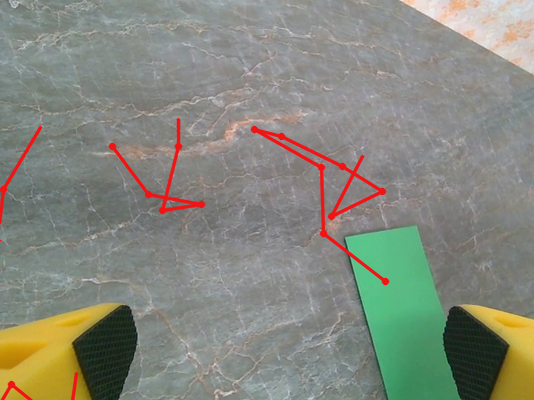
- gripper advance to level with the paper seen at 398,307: 163 millimetres
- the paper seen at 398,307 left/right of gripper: right
